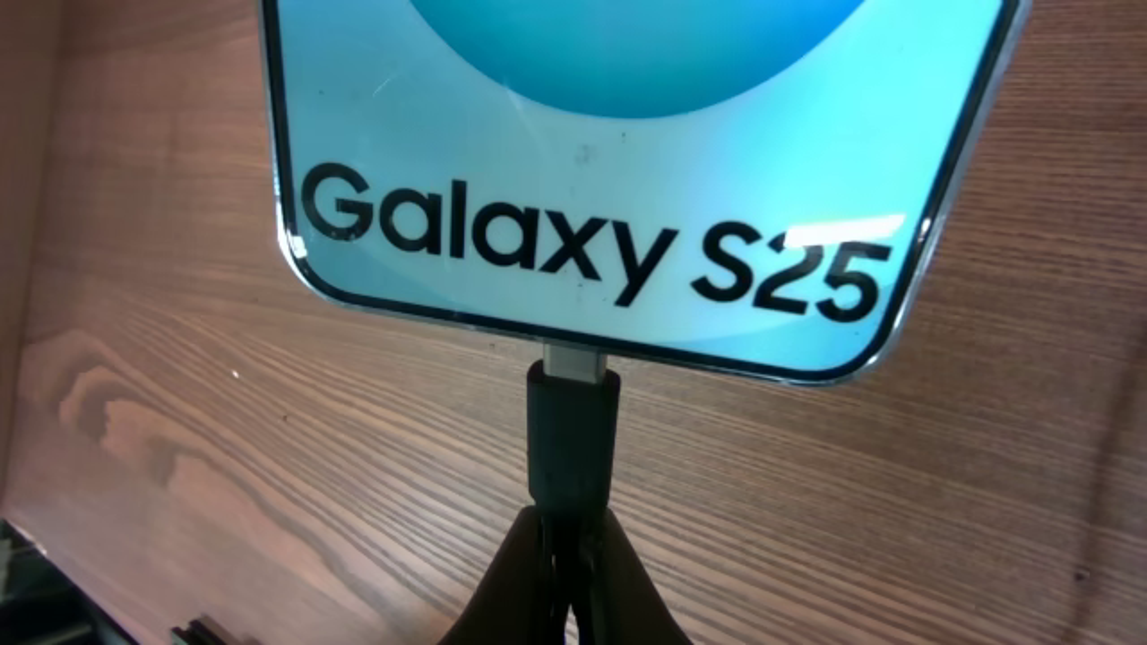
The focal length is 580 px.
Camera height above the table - 10.4 inches
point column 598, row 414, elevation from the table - 7.7 inches
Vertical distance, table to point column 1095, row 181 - 0.0 inches
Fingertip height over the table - 7.1 inches
